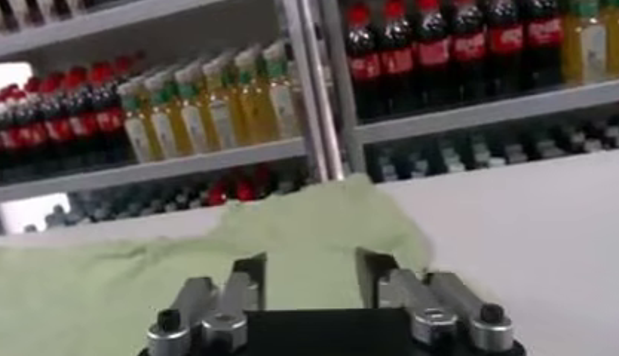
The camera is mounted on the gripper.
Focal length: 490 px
- Which is farther away in this picture, the point at <401, 43> or the fabric at <89, 310>? Reply in plain English.
- That would be the point at <401, 43>.
- Which is farther away in this picture, the point at <37, 152> or the point at <612, 252>? Reply in plain English.
- That would be the point at <37, 152>.
- Which is farther away in this picture, the point at <481, 109> or the point at <149, 74>? Reply in plain English.
- That would be the point at <149, 74>.
- how far away is the point at <17, 169> from the camera in this shot
Report lengths in cm. Reply in plain English.
- 125.3 cm or so.
- How far away does the point at <561, 122> sit from the point where this was shot in cm? Reply in plain English.
- Maybe 117.1 cm.
- Distance from the point at <561, 122> to the fabric at <89, 310> in cm? Reply in plain English.
- Around 111.8 cm.
